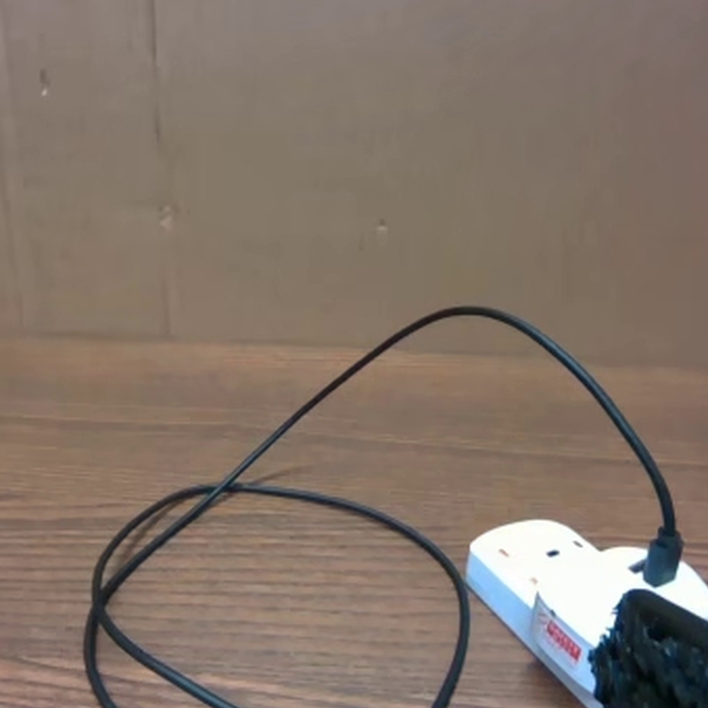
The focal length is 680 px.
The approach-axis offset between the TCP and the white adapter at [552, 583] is 15.4 centimeters.
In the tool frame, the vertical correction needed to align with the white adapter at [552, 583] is 13.1 centimeters down.
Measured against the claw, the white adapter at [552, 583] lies right.
